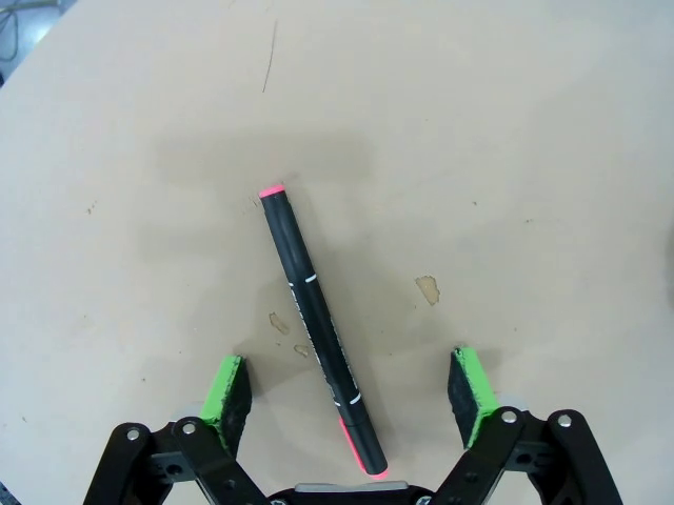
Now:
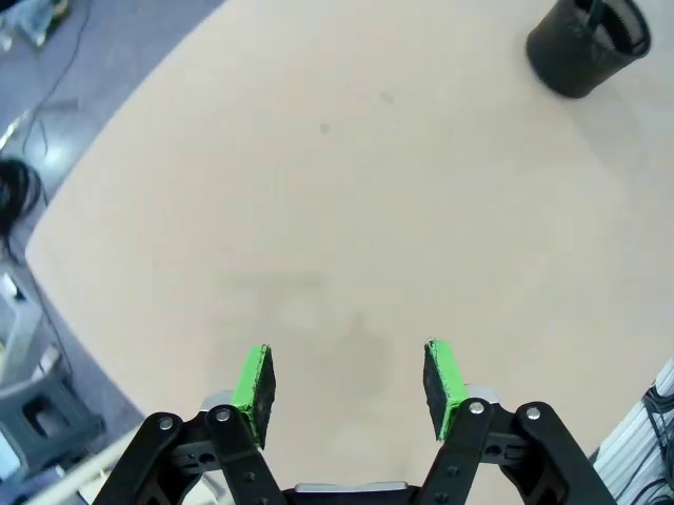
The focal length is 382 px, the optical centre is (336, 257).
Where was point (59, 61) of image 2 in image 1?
out of view
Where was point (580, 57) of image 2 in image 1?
out of view
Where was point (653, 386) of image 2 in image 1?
out of view
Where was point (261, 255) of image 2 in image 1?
hidden
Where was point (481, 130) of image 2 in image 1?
[564, 381]
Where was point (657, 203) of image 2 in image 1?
out of view
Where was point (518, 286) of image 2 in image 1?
out of view
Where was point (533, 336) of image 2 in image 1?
out of view
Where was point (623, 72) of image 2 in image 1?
out of view
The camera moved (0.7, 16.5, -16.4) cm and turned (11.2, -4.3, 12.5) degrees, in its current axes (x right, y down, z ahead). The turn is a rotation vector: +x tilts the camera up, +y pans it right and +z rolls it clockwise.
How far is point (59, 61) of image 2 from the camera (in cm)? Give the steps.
Match in image 1: out of view, so can't triangulate
Depth ≈ 115.8 cm
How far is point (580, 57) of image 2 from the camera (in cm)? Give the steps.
Match in image 1: out of view, so can't triangulate
Depth ≈ 22.2 cm
